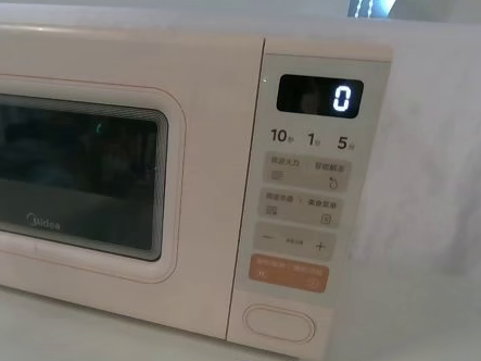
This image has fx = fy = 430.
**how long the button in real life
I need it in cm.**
Around 5.6 centimeters long.

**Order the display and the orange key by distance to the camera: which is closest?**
Going with the display.

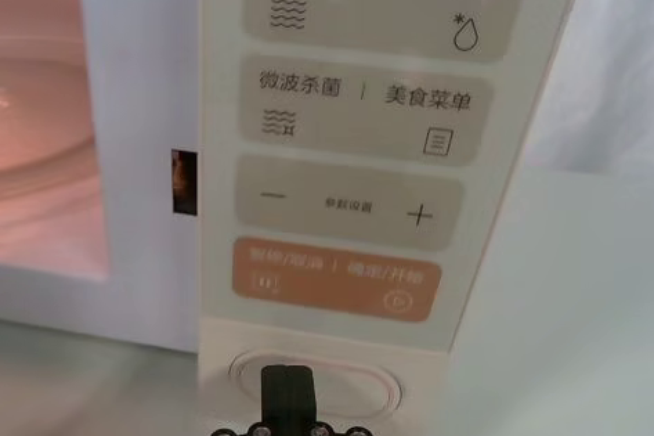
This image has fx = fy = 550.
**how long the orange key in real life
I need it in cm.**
Around 5.8 centimeters long.

